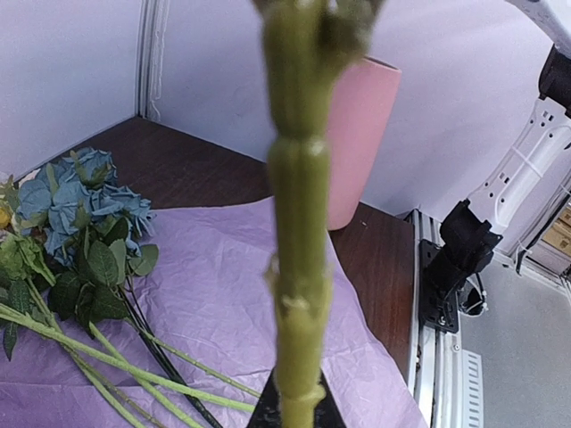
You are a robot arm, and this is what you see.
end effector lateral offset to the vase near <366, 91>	9 centimetres to the right.
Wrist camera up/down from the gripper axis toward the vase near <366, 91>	Up.
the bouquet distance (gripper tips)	29 centimetres.
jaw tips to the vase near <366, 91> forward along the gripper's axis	33 centimetres.
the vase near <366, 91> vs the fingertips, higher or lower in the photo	Higher.
